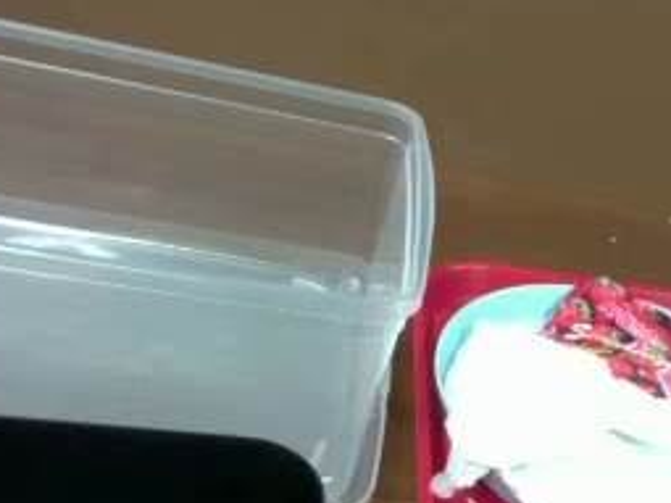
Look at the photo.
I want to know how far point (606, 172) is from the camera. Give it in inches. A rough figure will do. 24
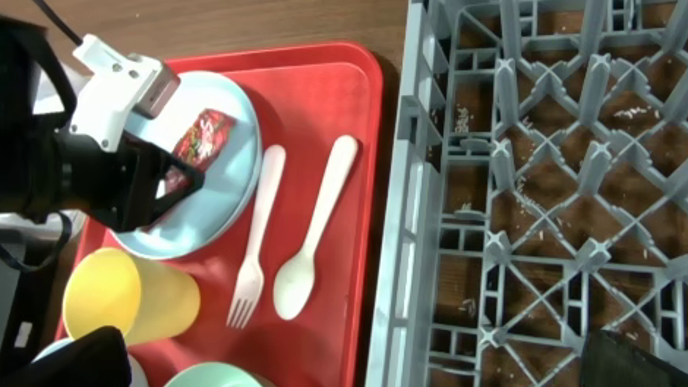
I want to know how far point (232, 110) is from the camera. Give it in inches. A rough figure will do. 18
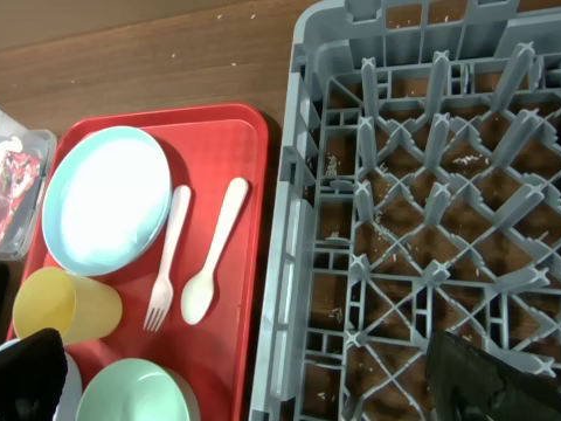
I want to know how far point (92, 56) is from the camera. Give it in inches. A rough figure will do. 21
